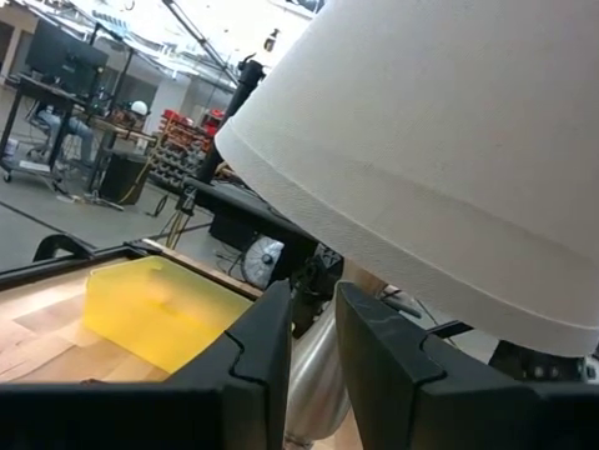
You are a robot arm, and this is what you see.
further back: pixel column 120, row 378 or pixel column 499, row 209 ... pixel column 120, row 378
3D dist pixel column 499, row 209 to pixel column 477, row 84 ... 5.2 cm
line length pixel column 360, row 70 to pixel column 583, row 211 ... 11.4 cm
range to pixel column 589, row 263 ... 18.5 cm
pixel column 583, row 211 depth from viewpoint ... 17.7 cm
